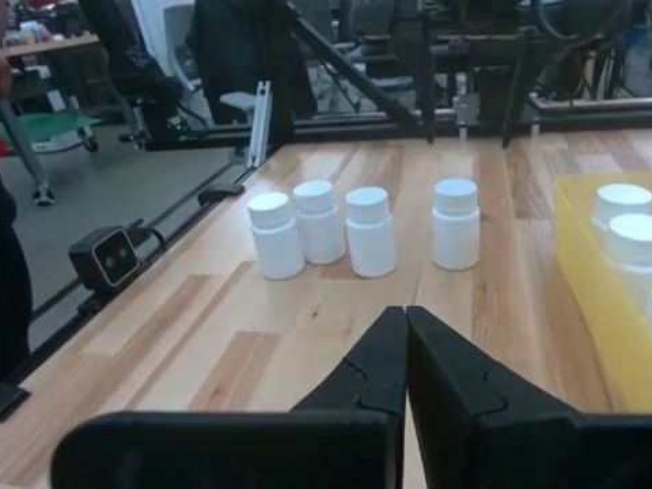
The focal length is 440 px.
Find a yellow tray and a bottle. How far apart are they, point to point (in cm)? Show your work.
Yellow tray: at (647, 389), depth ≈ 21.1 cm
Bottle: at (457, 192), depth ≈ 35.4 cm
Offset across the image ≈ 12.9 cm
Depth offset = 35.4 - 21.1 = 14.3 cm
Distance = sqrt(offset across the image^2 + depth offset^2) = sqrt(12.9^2 + 14.3^2) = 19.3 cm
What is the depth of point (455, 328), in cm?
32.0
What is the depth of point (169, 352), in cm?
33.0
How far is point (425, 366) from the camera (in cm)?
8.1
